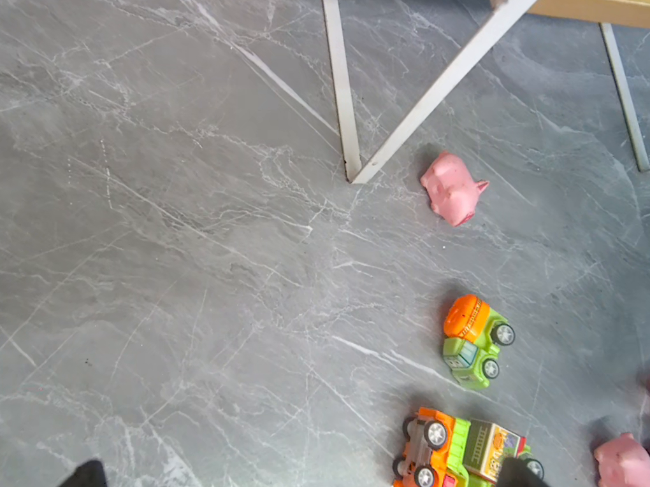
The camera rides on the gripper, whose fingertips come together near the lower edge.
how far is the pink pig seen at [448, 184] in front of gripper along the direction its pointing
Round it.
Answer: Around 8in
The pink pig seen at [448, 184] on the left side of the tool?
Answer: No
